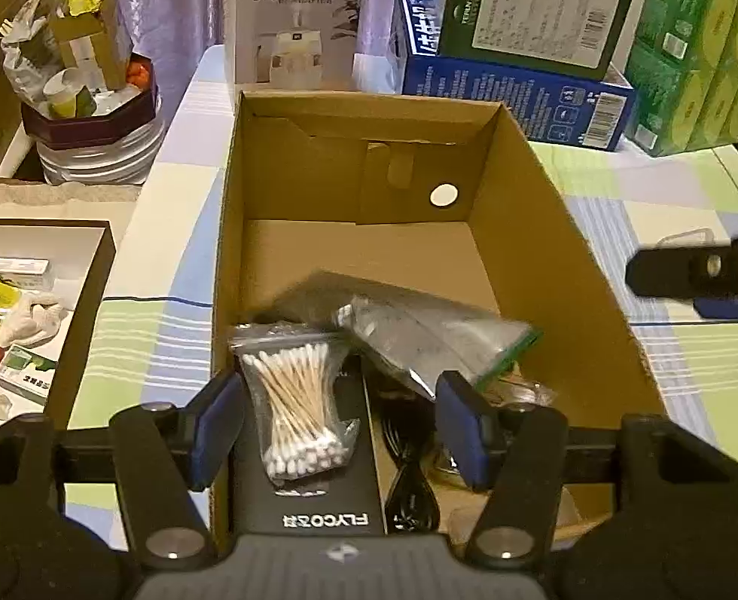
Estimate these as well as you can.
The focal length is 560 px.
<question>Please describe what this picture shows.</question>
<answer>A two-fingered gripper is positioned over an open cardboard box holding a bag of cotton swabs, a black box, a cable and other small items, on a table covered with a patterned cloth.</answer>
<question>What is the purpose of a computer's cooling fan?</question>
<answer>It moves air through the computer to carry heat away from its components.</answer>
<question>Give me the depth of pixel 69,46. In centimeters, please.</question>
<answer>Approximately 88.4 cm.</answer>
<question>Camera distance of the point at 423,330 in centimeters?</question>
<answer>Approximately 31.7 cm.</answer>
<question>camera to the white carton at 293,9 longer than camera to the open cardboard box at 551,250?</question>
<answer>Yep.</answer>
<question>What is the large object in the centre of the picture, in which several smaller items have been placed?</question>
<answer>An open cardboard box</answer>
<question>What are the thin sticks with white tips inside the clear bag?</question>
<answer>They are cotton swabs.</answer>
